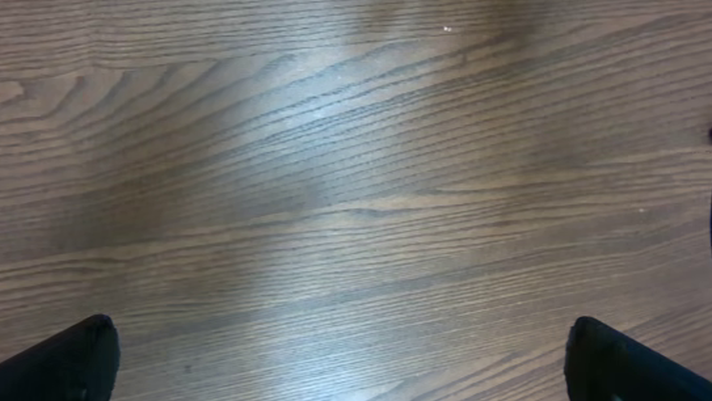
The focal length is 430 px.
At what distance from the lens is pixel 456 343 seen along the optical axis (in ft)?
1.259

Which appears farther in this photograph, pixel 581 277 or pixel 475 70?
pixel 581 277

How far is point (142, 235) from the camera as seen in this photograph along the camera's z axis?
30.7 centimetres

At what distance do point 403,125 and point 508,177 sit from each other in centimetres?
10.5

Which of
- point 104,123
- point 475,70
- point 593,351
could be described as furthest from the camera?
point 475,70

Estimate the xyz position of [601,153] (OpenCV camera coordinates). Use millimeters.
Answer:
(220, -42, 389)

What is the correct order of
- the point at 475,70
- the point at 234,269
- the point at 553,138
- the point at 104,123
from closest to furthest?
the point at 104,123, the point at 234,269, the point at 475,70, the point at 553,138

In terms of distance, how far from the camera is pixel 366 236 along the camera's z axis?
1.144ft

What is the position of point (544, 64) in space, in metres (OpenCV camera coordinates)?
(0.159, -0.115, 0.363)

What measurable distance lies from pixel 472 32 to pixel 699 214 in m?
0.293

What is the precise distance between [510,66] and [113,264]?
0.349m

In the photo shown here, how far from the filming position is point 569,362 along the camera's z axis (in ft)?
0.299

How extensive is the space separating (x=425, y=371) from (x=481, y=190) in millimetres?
166

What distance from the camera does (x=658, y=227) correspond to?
0.416 metres

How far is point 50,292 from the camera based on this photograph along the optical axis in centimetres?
29.8

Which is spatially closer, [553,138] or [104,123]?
[104,123]

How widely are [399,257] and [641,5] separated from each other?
0.306 m

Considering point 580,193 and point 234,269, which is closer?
point 234,269

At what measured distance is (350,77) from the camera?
0.326m

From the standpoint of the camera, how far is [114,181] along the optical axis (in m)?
0.297

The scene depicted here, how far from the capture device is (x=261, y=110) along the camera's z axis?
1.031 feet

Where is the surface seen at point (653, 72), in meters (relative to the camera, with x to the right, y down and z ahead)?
(0.267, -0.115, 0.389)

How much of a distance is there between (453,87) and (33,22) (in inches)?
12.04
